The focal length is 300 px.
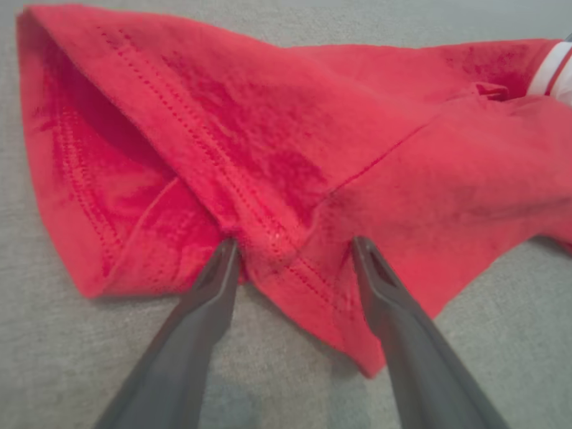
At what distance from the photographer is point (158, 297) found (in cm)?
10.4

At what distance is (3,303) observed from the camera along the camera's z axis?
9.0 cm

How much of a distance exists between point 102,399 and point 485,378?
143mm

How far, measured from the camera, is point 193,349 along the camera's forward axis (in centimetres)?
6.8

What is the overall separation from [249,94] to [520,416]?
0.17 metres

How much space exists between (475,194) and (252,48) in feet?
0.34

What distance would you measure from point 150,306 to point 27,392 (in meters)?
0.04

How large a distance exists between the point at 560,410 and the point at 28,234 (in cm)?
22.8

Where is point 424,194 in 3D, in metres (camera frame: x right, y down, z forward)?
(0.055, -0.008, 0.117)

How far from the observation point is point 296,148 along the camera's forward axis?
0.11 metres

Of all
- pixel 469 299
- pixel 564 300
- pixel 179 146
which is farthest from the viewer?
pixel 564 300

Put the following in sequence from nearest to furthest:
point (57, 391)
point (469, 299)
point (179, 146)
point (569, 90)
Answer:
point (57, 391)
point (179, 146)
point (469, 299)
point (569, 90)

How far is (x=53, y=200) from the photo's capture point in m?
0.10

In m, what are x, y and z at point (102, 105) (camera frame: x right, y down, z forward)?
(-0.072, -0.043, 0.122)

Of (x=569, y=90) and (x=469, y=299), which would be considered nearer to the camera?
(x=469, y=299)

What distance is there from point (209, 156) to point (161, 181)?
0.078 ft

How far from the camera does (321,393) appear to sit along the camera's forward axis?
3.98 inches

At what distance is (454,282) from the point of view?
0.13 meters

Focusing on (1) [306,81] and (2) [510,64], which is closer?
(1) [306,81]

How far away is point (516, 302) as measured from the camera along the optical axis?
14.5cm

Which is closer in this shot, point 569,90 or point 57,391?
point 57,391

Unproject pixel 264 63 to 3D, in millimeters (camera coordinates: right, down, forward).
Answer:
(-8, -53, 109)

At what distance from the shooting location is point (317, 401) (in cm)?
10.0
